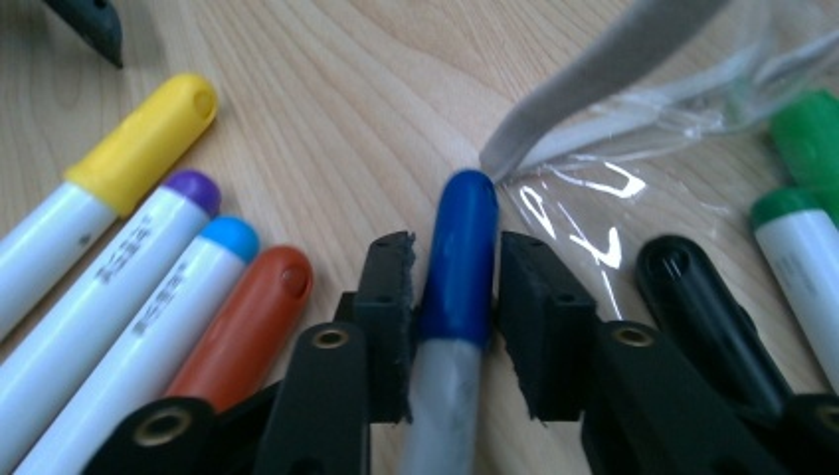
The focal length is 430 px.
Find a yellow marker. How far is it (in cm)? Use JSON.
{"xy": [111, 179], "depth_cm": 11.1}
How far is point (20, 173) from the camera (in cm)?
12.9
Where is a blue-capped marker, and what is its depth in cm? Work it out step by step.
Position in the image: (458, 285)
Opposite edges: (420, 320), (489, 328)
Apparent size = √((489 - 420)² + (328 - 320)²) = 69 px
True size ≈ 1.4 cm
Distance = focal length × true size / apparent size = 430 × 1.4 / 69 = 8.7 cm
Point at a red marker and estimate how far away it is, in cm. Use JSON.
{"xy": [222, 373], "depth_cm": 9.0}
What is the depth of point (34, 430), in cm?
8.8
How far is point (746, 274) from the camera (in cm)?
11.5
